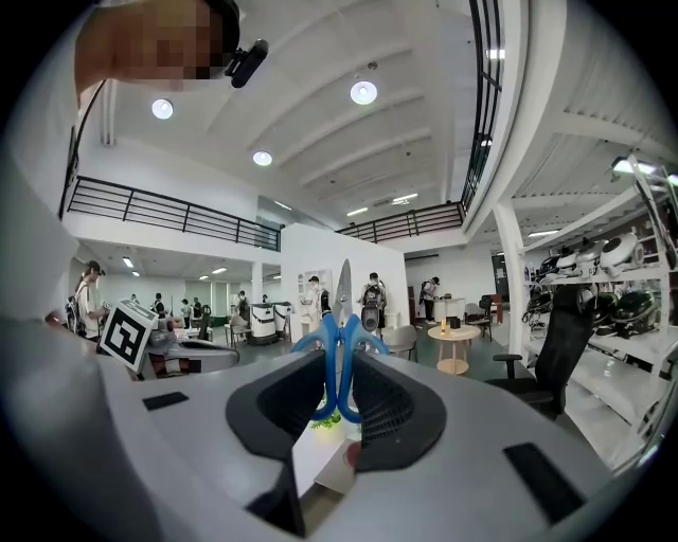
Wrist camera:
**Assess if the point at 263,315 is at a larger distance from the camera than the point at 455,262. Return a boolean.**
False

**What's the camera depth reading for the point at 277,319 (m)?**
4.32 m

**depth from camera for the point at 209,167
In m, please.**
3.44 m

**please estimate depth for the point at 466,145
In m, please.**
3.49 m

**What depth would a depth sensor at the camera report for the point at 259,140 (m)?**
3.89 m

**Now find how far the point at 263,315 is from the point at 455,262. In m, please.**
5.98 m

**What's the range from the camera to the point at 460,211 (m)?**
3.94 m

